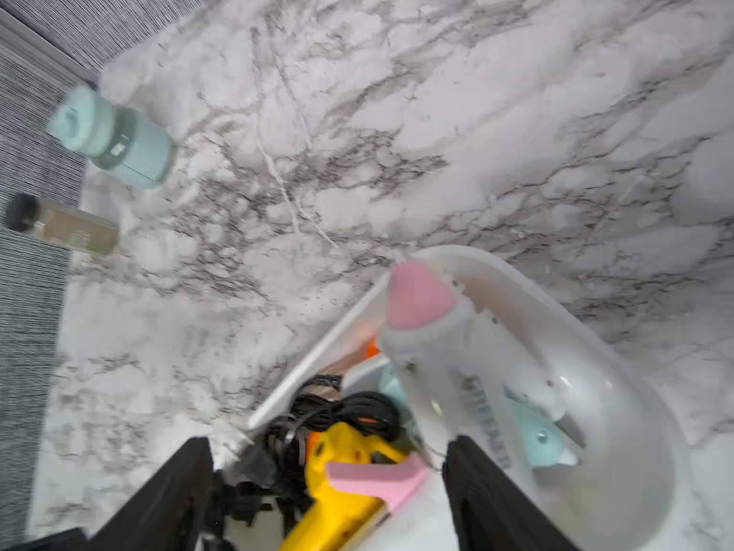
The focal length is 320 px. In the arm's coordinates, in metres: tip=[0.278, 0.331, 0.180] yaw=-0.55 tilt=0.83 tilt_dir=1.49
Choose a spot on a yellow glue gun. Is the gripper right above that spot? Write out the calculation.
Yellow glue gun: at (340, 512)
Where the gripper would land: (404, 417)
Gap right in the picture ≈ -0.025 m
Gap up in the picture ≈ -0.038 m
Picture right, in the arm's axes = (cos(yaw), sin(yaw)) = (cos(-0.55), sin(-0.55)) = (0.853, -0.523)
Picture up, in the arm's axes = (-sin(yaw), cos(yaw)) = (0.523, 0.853)
Move = gap right × picture right + gap up × picture up = -0.025 × (0.853, -0.523) + (-0.038) × (0.523, 0.853) = (-0.041, -0.019) m
Target = tip + move = (0.278, 0.331) + (-0.041, -0.019) = (0.237, 0.312) m
Length of the move = √((-0.041)² + (-0.019)²) = 0.045 m
Lined up (within 0.02 m)? 0.045 ≥ 0.02, so no
